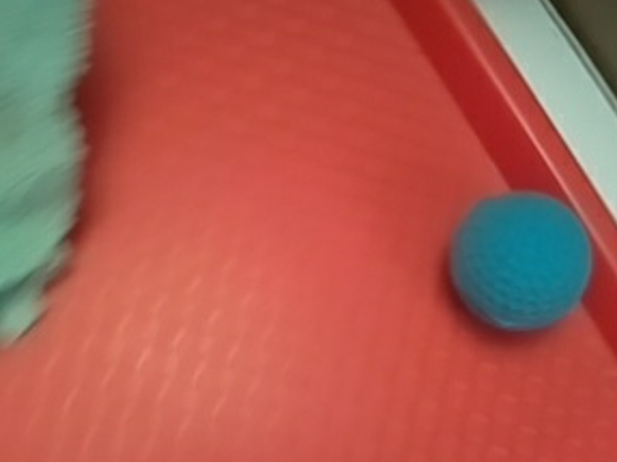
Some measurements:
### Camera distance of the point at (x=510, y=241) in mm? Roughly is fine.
232 millimeters.

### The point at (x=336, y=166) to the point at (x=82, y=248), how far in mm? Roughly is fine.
93 millimeters.

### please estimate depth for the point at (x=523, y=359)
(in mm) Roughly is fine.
245 millimeters.

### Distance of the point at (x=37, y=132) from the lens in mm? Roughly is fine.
243 millimeters.

